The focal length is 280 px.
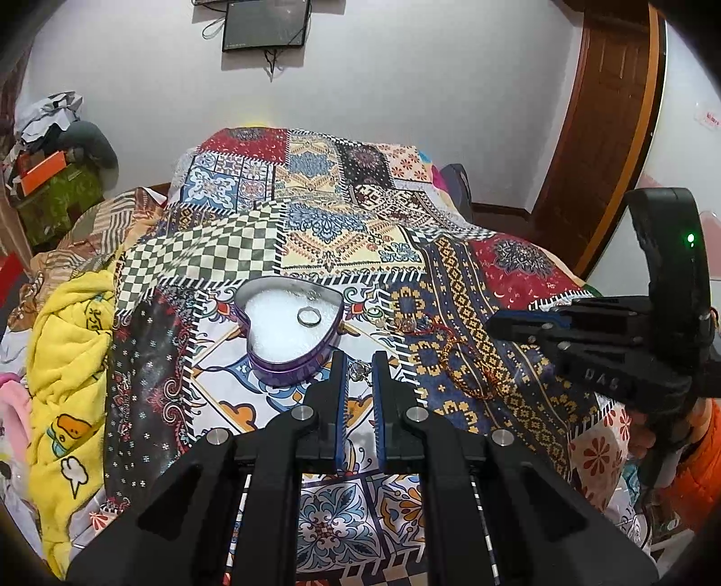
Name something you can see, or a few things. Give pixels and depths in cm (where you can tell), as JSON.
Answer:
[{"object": "purple heart-shaped tin", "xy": [289, 334], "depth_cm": 22.5}, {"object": "patchwork quilt", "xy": [352, 235], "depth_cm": 34.3}, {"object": "silver ring", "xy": [310, 316]}, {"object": "small silver pendant", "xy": [359, 368], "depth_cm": 23.6}]

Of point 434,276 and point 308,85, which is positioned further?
point 308,85

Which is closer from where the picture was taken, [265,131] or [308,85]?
[265,131]

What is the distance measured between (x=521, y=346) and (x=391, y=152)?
72.2 cm

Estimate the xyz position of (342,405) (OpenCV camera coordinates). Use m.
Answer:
(-0.006, 0.037, 0.085)

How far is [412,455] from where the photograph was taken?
0.216 ft

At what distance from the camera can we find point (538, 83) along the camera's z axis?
3.986 feet

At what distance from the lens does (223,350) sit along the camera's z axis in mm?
221

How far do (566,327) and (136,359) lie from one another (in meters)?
0.36

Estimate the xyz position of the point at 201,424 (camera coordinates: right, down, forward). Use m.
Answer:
(-0.125, 0.104, 0.171)

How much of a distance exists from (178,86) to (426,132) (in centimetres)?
142.7

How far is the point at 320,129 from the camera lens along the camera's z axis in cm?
129.3

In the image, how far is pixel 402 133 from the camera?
4.619 feet

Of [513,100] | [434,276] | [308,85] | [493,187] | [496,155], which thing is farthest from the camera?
[493,187]

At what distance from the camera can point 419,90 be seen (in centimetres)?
122.7

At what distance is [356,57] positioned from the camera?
1.03 metres

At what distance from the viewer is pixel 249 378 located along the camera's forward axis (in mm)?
207

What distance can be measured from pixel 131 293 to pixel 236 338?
0.19 metres
